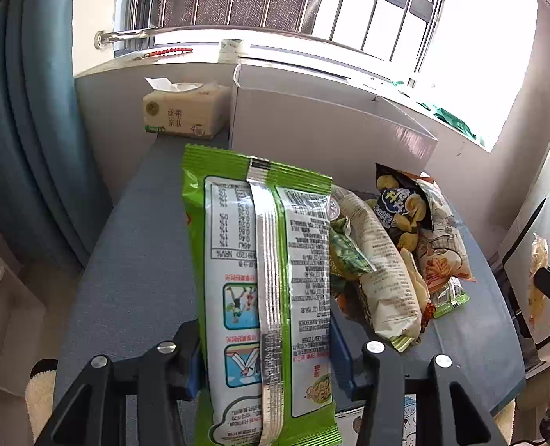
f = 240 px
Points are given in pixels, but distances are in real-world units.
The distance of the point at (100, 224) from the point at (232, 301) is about 0.69 metres.
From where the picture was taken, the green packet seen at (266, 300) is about 0.08 metres away.
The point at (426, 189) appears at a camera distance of 0.26 metres.
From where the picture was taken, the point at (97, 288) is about 0.17 metres away.
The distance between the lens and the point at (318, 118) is 0.27 metres.
